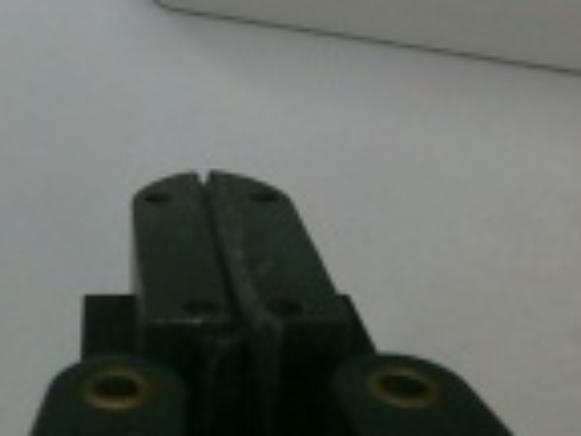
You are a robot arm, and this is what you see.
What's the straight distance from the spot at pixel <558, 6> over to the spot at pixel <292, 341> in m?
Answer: 0.143
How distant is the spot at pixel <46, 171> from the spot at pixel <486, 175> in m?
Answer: 0.099
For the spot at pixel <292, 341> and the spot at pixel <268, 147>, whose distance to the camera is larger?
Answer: spot at pixel <268, 147>
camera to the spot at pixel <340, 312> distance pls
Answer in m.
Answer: 0.084
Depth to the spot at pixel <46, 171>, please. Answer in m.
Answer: 0.191
